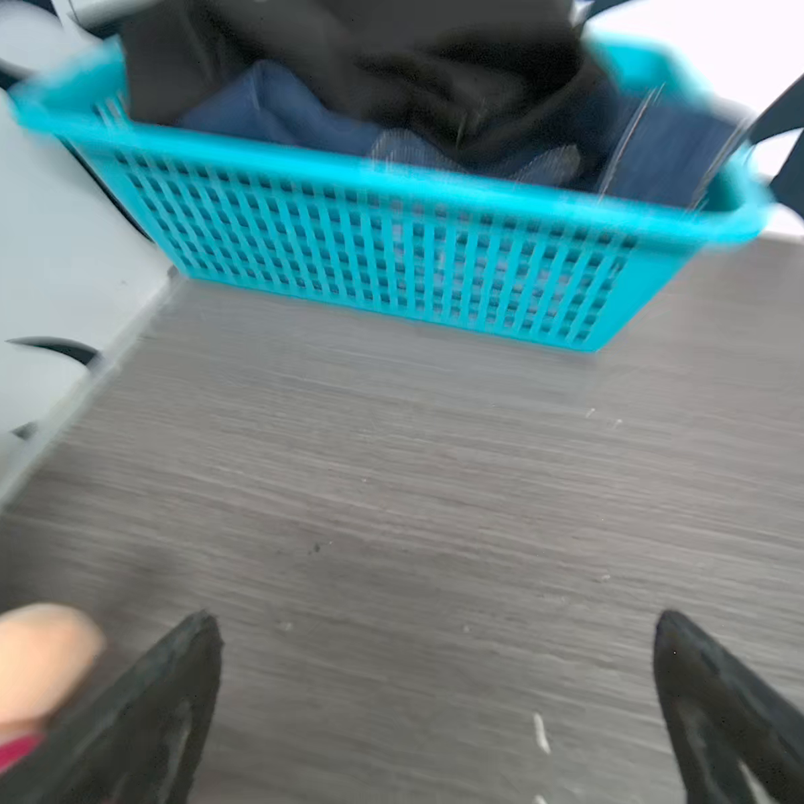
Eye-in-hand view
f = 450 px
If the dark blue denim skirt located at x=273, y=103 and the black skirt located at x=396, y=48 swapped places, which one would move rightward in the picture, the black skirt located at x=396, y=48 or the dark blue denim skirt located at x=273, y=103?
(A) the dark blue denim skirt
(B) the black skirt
(A)
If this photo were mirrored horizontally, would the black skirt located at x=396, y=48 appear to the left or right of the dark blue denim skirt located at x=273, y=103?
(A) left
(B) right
(A)
